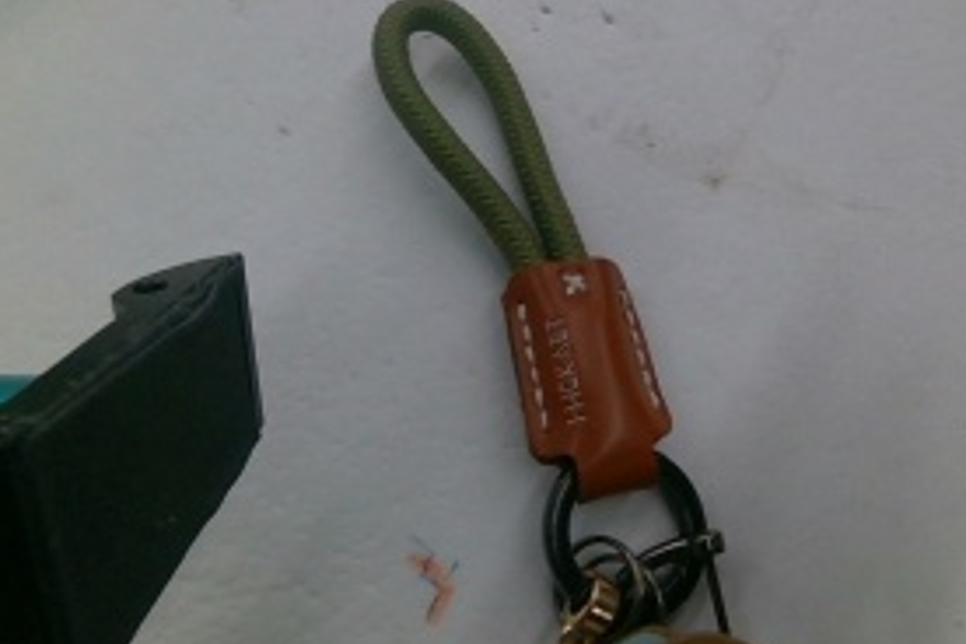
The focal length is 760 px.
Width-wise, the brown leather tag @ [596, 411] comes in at 2.3 cm.
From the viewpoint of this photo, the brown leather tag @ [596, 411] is 12.3 cm away.
